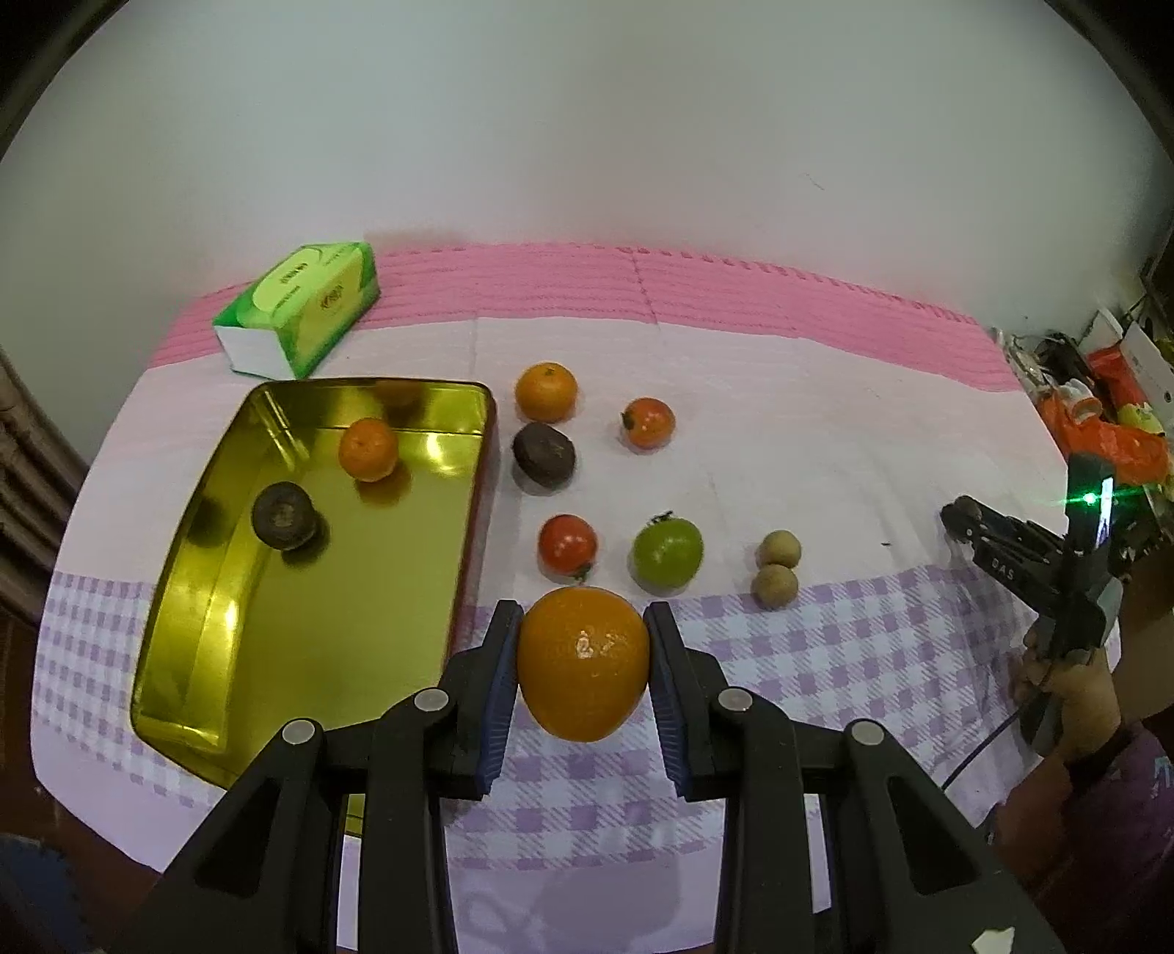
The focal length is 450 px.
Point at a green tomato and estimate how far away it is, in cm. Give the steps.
Pixel: (666, 551)
Opposite edges: (650, 586), (683, 520)
Span in the image = √((683 − 650)² + (586 − 520)²) = 74 px
Real span ≈ 3.8 cm
Depth = focal length × real span ÷ span in the image = 450 × 3.8 ÷ 74 = 23.1 cm
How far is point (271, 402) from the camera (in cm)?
25.0
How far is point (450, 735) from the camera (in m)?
0.071
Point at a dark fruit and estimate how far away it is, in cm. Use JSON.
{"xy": [283, 511], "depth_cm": 21.8}
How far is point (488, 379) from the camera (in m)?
0.319
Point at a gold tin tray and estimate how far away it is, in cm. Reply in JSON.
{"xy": [258, 637], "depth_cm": 20.1}
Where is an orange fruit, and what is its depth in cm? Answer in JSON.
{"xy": [580, 641], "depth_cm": 9.7}
